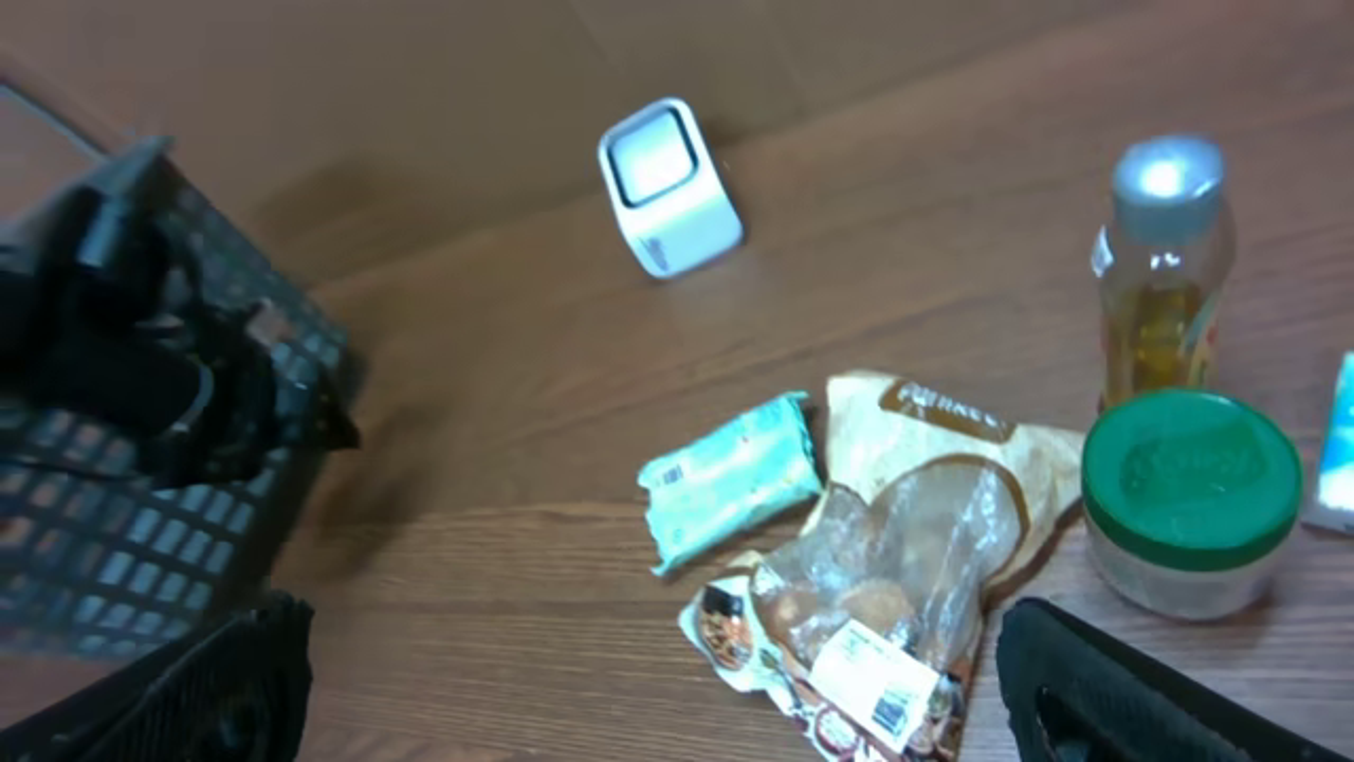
Side to side, the width of the white barcode scanner is about 3.5 in.
A ruler laid along the teal packet near column 741, row 475 would read about 4.5 in.
